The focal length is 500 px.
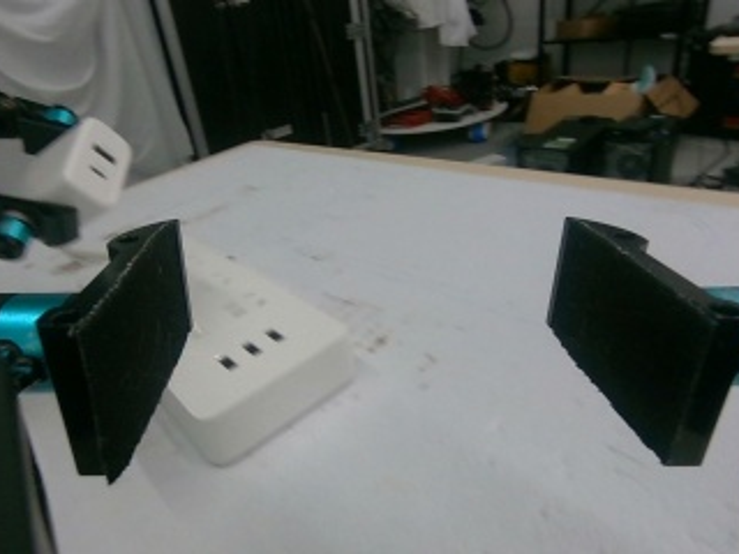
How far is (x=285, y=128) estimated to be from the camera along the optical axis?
1.591m

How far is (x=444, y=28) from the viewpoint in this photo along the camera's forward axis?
2.712m

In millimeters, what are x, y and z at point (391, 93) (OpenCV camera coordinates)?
(130, -1143, 3136)

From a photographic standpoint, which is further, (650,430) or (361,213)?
(361,213)

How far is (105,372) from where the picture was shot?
0.074 meters

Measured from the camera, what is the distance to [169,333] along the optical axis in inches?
3.90

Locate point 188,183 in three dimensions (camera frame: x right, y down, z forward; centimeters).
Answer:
(-22.8, -11.7, 61.2)

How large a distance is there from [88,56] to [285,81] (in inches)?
26.13

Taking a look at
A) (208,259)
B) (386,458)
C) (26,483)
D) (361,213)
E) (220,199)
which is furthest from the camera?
(220,199)

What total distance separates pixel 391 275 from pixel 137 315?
27.3 centimetres

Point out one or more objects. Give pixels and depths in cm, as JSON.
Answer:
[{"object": "pale worktop", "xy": [488, 303], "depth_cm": 31.2}, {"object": "white power strip", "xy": [245, 361], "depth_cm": 23.8}, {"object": "white plug adapter", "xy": [77, 162], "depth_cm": 22.2}]

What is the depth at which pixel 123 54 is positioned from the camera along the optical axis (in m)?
1.605

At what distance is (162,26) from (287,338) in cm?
179.4

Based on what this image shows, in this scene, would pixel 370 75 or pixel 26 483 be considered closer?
pixel 26 483

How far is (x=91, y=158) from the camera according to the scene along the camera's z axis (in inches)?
9.09

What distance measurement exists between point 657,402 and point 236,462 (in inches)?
7.27

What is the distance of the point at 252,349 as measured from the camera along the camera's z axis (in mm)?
245

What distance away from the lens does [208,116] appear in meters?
1.874
